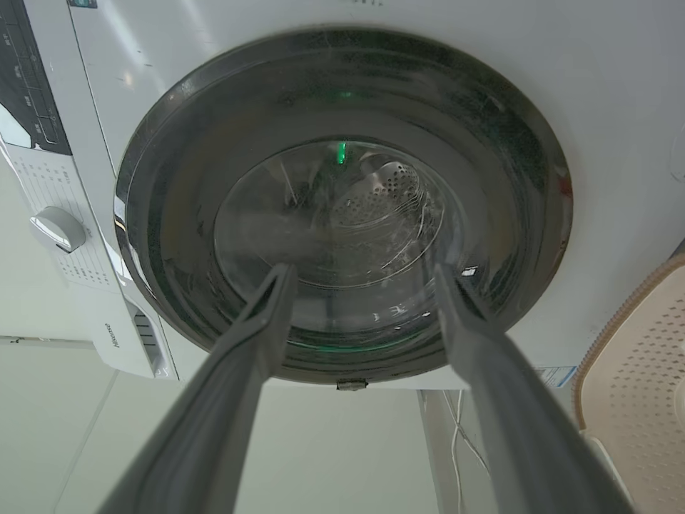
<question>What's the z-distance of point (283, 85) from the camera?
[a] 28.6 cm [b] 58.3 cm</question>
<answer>a</answer>
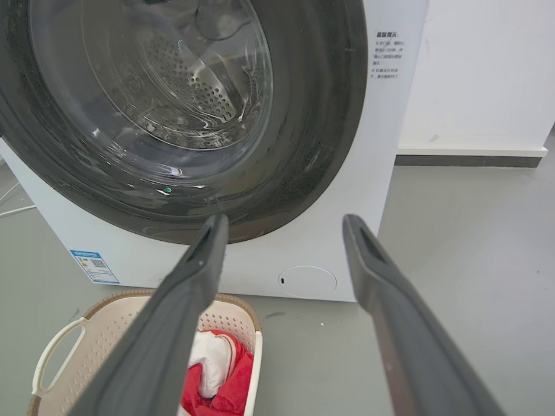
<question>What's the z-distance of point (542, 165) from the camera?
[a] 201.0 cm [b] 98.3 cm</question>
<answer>b</answer>
